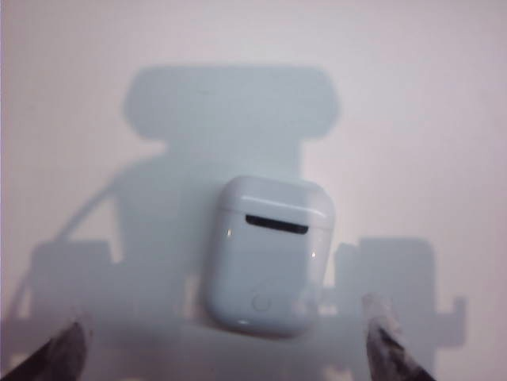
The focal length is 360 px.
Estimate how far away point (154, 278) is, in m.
0.143
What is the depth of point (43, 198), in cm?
14.3
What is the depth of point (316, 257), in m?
0.125
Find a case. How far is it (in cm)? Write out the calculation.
Position in the image: (269, 254)
Edges: (252, 335), (280, 180)
Span in pixels = sqrt((280 - 252)^2 + (335 - 180)^2) = 158 px
Real span ≈ 5.6 cm
Distance from the camera = focal length * real span / span in pixels = 360 * 5.6 / 158 = 12.8 cm
